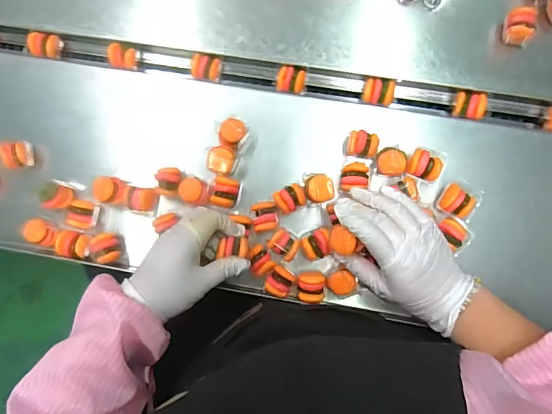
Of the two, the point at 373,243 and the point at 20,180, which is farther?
the point at 20,180

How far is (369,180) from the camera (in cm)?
46.8

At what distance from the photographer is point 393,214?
15.99 inches

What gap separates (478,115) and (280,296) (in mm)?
295

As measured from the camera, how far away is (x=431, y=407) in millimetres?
230

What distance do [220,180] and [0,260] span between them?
1.10 m

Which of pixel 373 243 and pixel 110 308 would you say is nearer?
pixel 110 308

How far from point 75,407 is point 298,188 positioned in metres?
0.29

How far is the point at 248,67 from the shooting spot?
53.0cm

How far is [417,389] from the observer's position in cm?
24.1

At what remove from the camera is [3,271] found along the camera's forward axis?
123.2 cm

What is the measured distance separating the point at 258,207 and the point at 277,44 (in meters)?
0.19

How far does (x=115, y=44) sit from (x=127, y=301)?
0.31 meters

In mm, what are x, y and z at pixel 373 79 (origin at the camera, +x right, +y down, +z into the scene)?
(109, -144, 486)

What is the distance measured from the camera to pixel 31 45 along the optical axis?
0.49 meters

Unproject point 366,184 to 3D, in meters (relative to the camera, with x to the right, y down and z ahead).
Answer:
(0.099, -0.025, 0.470)

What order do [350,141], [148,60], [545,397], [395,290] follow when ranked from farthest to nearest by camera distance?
[148,60] > [350,141] > [395,290] > [545,397]

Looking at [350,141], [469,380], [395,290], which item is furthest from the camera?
[350,141]

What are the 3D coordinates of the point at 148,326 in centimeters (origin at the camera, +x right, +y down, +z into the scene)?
(-11.0, 10.3, 35.7)

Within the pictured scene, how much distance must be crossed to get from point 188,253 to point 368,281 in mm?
179

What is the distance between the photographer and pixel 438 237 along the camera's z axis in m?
0.42

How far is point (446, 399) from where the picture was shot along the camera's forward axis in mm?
234

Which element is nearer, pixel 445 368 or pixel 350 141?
pixel 445 368
